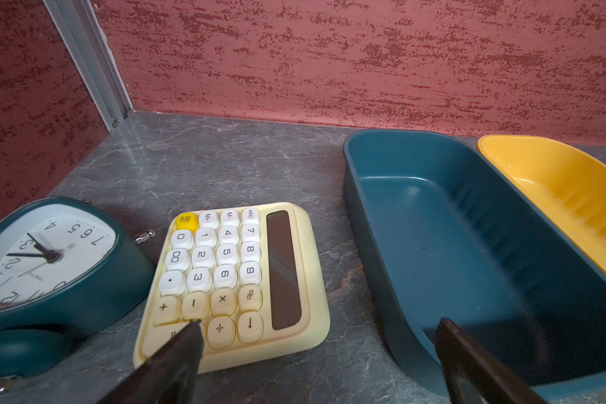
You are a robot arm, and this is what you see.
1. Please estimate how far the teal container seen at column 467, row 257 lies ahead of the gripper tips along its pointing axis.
12.9cm.
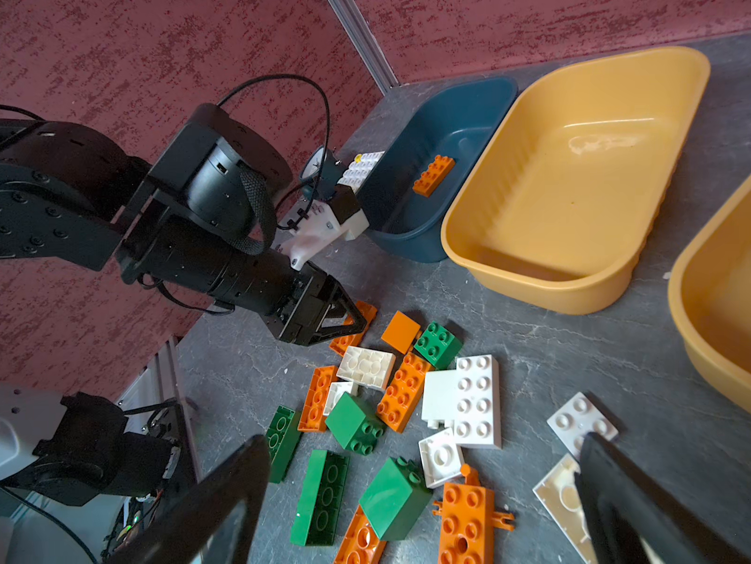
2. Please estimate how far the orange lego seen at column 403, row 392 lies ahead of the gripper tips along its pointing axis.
15.7cm.
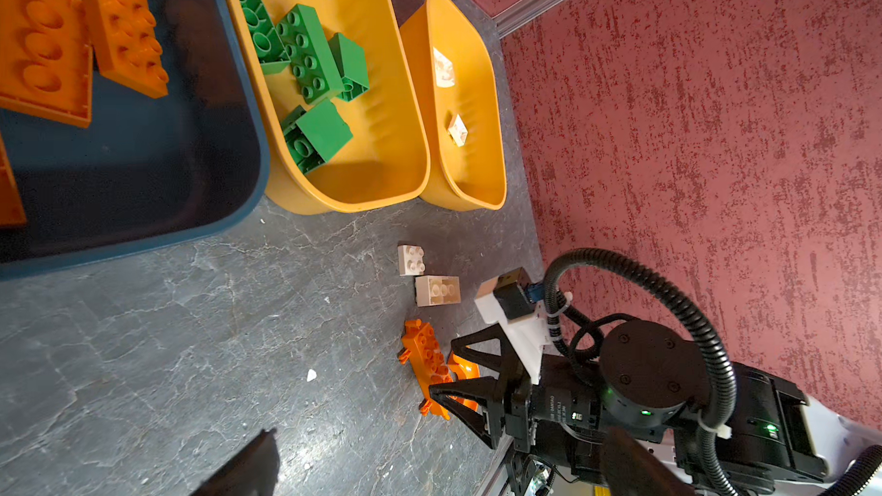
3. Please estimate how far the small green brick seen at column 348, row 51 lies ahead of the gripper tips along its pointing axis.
29.1cm.
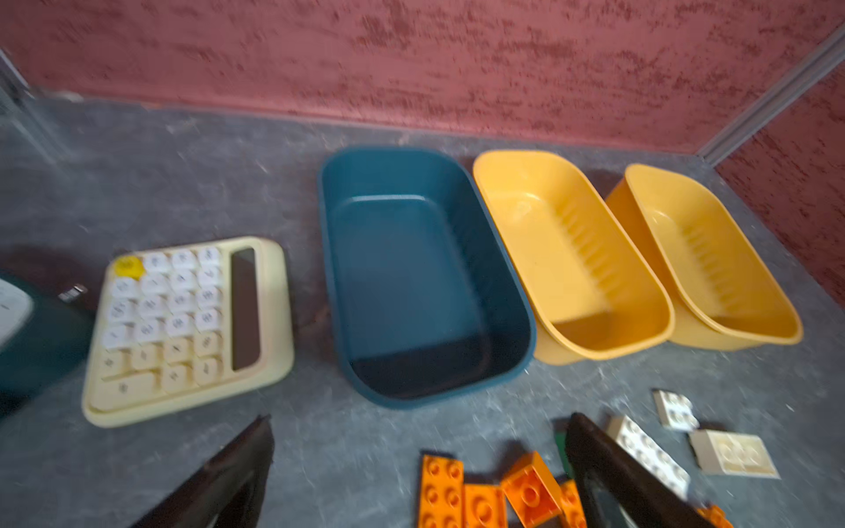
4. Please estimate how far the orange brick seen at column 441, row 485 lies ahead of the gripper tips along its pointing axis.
6.7cm.
